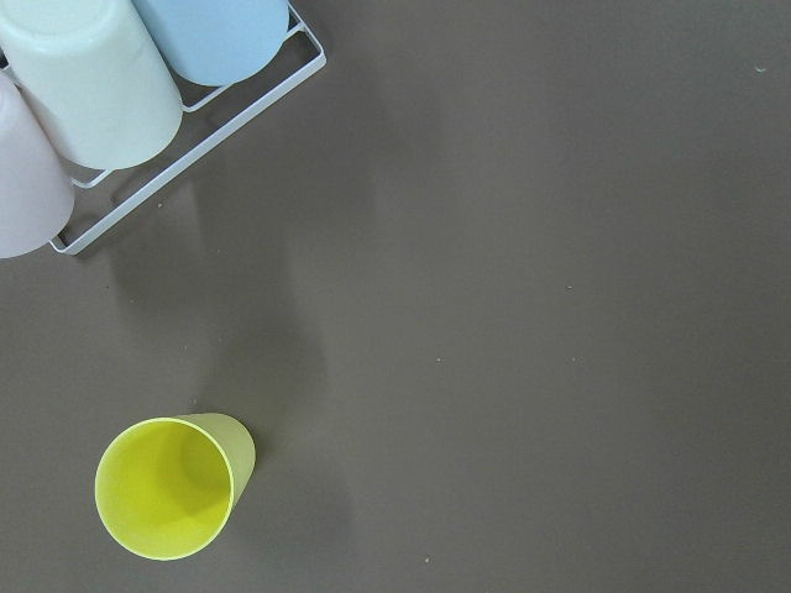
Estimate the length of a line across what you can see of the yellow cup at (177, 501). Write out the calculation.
Real size ≈ 8.3 cm
Endpoints: (169, 417), (183, 557)
Size in pixels = sqrt((183 - 169)^2 + (557 - 417)^2) = 141 px
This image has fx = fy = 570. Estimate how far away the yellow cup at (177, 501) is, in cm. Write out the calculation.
Distance = focal length * real size / size in pixels = 570 * 8.3 / 141 = 33.6 cm
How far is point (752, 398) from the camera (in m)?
0.381
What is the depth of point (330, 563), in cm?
38.2
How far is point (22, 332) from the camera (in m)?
0.395
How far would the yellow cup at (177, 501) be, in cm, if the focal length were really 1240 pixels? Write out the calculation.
Distance = focal length * real size / size in pixels = 1240 * 8.3 / 141 = 73.0 cm
